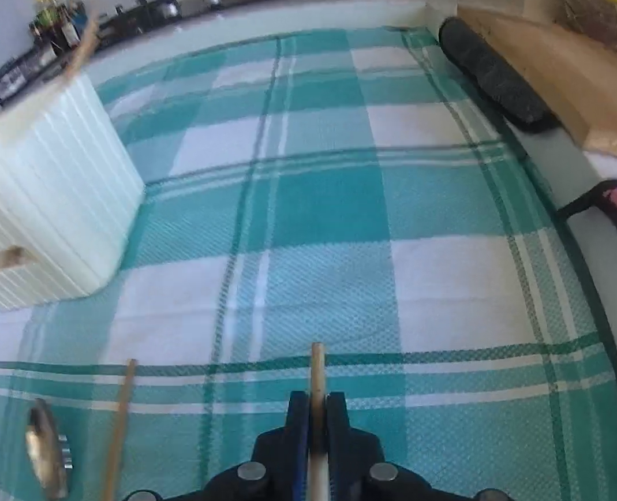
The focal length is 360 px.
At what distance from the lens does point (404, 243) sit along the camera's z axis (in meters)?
0.207

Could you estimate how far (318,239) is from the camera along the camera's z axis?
8.59 inches

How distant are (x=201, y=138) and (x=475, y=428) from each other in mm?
321

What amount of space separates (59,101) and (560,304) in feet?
1.044

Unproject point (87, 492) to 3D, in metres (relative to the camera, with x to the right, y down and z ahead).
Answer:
(-0.125, 0.126, 0.133)

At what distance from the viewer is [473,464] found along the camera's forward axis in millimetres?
124

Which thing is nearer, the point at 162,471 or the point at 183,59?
the point at 162,471

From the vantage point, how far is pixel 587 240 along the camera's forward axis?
0.159 metres

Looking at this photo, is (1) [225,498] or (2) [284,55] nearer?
(1) [225,498]

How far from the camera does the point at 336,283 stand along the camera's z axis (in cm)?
19.6

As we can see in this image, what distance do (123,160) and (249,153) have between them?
104 mm

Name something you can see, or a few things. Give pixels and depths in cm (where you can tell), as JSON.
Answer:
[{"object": "wooden board", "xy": [598, 81]}, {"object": "pale wooden chopstick", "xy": [316, 371], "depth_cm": 13.0}, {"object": "spoon", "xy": [44, 456], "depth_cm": 13.2}, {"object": "dark roll", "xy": [493, 75], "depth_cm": 25.3}]

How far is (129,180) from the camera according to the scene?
0.256 meters

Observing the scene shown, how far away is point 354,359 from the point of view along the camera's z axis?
0.166 meters

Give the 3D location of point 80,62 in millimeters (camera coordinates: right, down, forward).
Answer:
(-157, -140, 185)

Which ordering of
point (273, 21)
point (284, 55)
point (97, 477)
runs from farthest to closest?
point (273, 21), point (284, 55), point (97, 477)

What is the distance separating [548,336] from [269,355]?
15.0 centimetres

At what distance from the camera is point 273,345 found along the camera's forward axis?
0.582 ft
